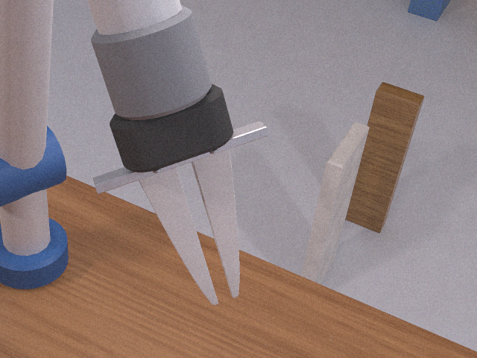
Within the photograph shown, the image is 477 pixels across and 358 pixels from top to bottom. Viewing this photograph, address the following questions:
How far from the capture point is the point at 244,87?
99.11 inches

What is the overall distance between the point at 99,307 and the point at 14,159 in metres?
0.182

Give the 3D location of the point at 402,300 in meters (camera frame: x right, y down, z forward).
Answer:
(0.398, 0.297, 1.881)

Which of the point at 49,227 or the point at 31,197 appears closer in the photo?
the point at 31,197

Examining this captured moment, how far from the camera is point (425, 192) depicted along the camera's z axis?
2.204 m

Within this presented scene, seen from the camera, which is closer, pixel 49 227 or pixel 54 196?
pixel 49 227

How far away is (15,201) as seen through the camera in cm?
72.1

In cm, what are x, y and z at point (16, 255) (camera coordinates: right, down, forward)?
(-22.2, 7.6, 77.1)

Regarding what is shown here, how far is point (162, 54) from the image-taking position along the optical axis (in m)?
0.398

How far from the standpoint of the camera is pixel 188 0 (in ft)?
9.610

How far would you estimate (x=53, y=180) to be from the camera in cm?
72.3

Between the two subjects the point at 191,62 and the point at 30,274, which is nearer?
the point at 191,62

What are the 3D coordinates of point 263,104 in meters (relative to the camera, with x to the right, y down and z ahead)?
(0.079, -0.238, 2.458)

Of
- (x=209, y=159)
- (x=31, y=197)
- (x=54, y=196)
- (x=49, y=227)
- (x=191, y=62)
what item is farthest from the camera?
(x=54, y=196)

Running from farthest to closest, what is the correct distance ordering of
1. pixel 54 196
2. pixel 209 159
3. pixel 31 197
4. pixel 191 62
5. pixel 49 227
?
pixel 54 196 > pixel 49 227 > pixel 31 197 > pixel 209 159 > pixel 191 62

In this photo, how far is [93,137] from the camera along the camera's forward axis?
2.241 metres

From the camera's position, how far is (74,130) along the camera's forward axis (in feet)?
7.409

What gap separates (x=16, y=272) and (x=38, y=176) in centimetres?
11.5

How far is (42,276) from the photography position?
775 millimetres

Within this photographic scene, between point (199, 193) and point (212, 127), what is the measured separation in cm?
167.7

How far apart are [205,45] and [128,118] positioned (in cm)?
231.7

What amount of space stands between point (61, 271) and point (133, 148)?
1.340 feet

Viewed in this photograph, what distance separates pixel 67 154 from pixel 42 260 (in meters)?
1.441
